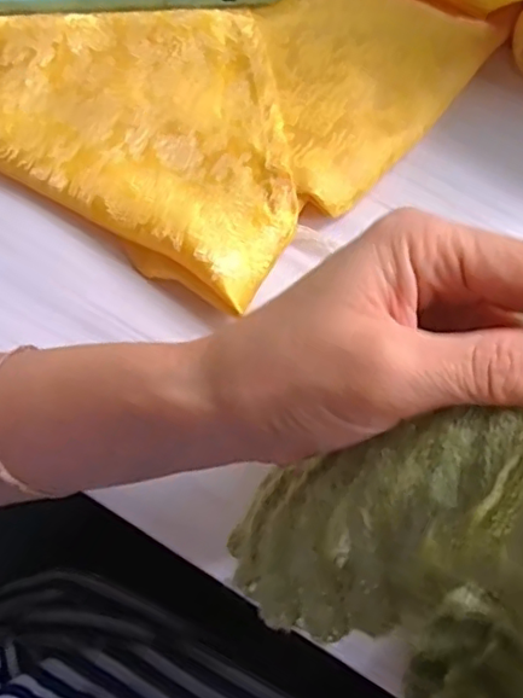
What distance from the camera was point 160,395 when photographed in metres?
0.203

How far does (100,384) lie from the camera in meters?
0.215

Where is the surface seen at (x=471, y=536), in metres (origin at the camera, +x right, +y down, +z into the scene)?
(0.062, 0.055, 0.201)

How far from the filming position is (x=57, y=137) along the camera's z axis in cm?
32.2

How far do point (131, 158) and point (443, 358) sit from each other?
207 mm

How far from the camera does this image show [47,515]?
0.653m

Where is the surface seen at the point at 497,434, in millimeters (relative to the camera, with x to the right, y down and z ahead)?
(62, 22, 177)

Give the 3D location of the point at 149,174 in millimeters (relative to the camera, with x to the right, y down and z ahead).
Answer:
(-52, -82, 318)

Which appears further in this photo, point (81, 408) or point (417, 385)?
point (81, 408)

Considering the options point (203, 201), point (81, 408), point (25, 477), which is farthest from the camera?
point (203, 201)

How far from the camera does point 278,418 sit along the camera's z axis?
184mm

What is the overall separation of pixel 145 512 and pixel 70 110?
0.626 feet

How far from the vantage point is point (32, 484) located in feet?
0.791

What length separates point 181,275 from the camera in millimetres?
303

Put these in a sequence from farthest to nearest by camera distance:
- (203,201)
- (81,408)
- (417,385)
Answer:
(203,201)
(81,408)
(417,385)

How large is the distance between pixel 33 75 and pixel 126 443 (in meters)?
0.207

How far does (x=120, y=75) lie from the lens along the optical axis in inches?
13.05

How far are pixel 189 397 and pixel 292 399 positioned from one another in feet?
0.114

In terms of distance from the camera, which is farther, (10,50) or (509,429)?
(10,50)

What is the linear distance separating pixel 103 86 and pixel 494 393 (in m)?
0.253

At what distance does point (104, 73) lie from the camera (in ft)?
1.089

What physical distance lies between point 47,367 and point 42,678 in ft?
0.900

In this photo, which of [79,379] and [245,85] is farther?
[245,85]
